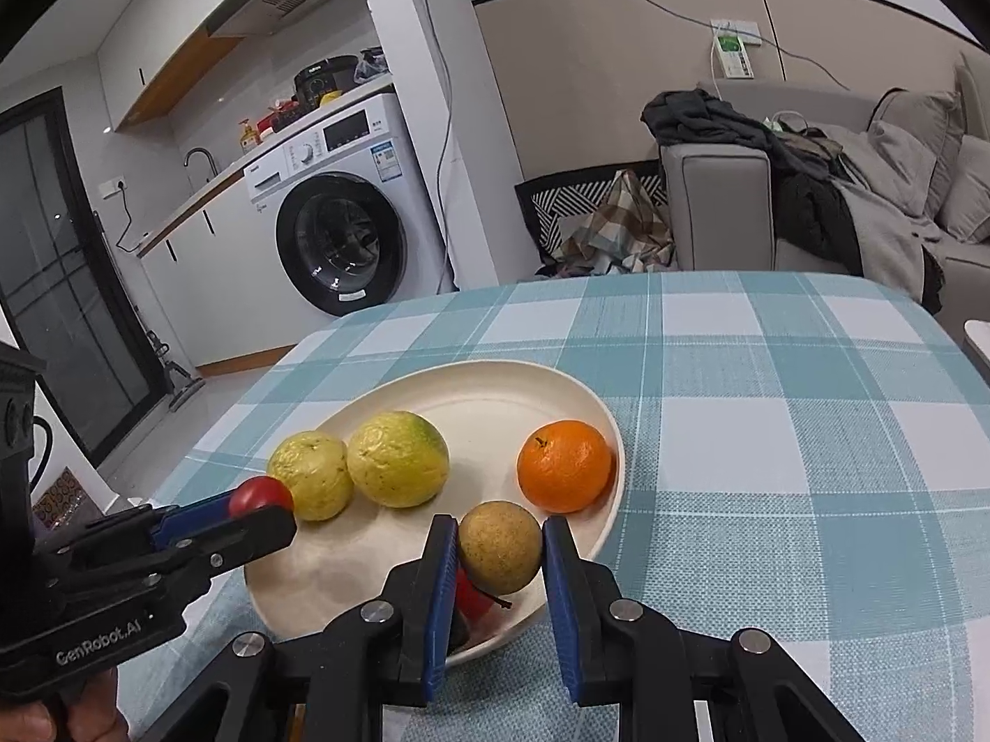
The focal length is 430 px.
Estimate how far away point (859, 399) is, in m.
0.185
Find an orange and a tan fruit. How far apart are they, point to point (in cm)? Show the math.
Orange: pixel (565, 462), depth ≈ 17.0 cm
Tan fruit: pixel (499, 534), depth ≈ 10.8 cm
Difference in the image plane ≈ 3.0 cm
Depth difference = 17.0 − 10.8 = 6.2 cm
Straight-line distance = √(difference in the image plane² + depth difference²) = √(3.0² + 6.2²) = 6.9 cm
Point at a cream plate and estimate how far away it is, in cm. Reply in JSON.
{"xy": [487, 405], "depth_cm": 25.8}
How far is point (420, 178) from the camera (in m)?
0.993
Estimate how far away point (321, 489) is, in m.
0.200
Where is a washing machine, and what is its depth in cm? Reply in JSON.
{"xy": [340, 194], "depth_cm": 99.3}
